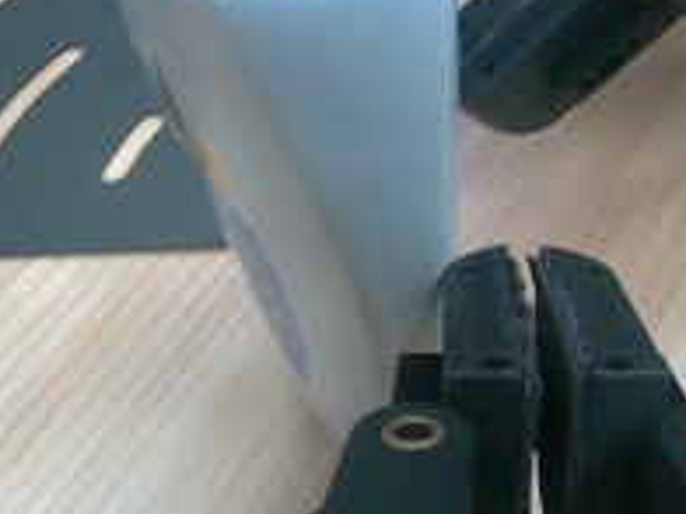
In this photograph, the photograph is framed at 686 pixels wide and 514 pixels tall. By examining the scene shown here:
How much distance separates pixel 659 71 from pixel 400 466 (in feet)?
0.630

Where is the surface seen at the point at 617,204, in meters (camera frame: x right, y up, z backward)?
(0.073, 0.014, -0.196)

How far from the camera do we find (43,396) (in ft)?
0.617

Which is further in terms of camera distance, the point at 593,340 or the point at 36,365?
the point at 36,365

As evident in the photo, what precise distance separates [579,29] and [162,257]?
12.2cm

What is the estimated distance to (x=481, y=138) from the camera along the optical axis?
21.3 cm

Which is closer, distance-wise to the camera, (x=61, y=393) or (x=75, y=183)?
(x=61, y=393)

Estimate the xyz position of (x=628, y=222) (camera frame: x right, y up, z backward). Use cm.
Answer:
(7.5, 0.9, -19.3)

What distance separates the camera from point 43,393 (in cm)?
18.9

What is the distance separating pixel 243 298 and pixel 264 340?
1.3 centimetres

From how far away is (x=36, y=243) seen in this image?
20.9 centimetres

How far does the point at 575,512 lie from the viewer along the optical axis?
2.82 inches

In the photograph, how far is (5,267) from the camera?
209mm

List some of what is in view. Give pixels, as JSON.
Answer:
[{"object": "bottle", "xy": [320, 134]}]

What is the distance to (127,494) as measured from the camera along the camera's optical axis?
6.81 inches

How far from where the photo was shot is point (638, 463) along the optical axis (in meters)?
0.068

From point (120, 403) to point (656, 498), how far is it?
5.69 inches

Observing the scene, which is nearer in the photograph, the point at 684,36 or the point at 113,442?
the point at 113,442
